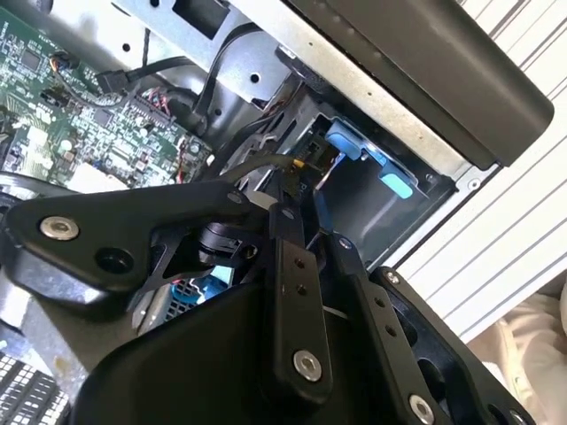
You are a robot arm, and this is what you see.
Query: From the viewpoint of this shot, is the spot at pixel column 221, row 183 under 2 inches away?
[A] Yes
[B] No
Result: [B] No
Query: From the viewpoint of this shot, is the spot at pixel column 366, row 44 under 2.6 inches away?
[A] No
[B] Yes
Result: [A] No
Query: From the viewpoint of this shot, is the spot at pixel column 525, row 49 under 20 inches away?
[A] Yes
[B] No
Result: [A] Yes
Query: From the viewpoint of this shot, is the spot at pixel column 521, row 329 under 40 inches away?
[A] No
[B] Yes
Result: [B] Yes
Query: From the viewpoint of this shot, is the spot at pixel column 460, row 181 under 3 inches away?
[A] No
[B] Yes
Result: [A] No
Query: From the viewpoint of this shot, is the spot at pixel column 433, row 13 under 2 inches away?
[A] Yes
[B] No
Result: [B] No
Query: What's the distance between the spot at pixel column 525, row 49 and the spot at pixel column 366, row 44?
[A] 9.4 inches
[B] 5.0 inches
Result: [A] 9.4 inches
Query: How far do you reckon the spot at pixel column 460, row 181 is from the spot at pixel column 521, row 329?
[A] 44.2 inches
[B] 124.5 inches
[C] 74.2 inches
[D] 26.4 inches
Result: [D] 26.4 inches
